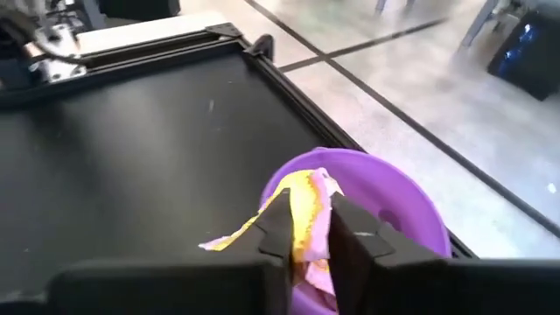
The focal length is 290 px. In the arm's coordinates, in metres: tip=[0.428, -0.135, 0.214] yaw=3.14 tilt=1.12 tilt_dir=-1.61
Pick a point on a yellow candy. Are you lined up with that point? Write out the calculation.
Yellow candy: pixel (308, 214)
Going straight down, the gripper lands at: (306, 204)
Error right in the picture ≈ -0.003 m
Error up in the picture ≈ -0.015 m
Picture right, in the arm's axes = (cos(yaw), sin(yaw)) = (cos(3.14), sin(3.14)) = (-1.000, 0.002)
Picture up, in the arm's axes = (-sin(yaw), cos(yaw)) = (-0.002, -1.000)
Move = error right × picture right + error up × picture up = -0.003 × (-1.000, 0.002) + (-0.015) × (-0.002, -1.000) = (0.003, 0.015) m
Target = tip + move = (0.428, -0.135) + (0.003, 0.015) = (0.431, -0.120) m
Distance to move = √(0.003² + 0.015²) = 0.015 m
Lined up (within 0.02 m)? 0.015 < 0.02, so yes
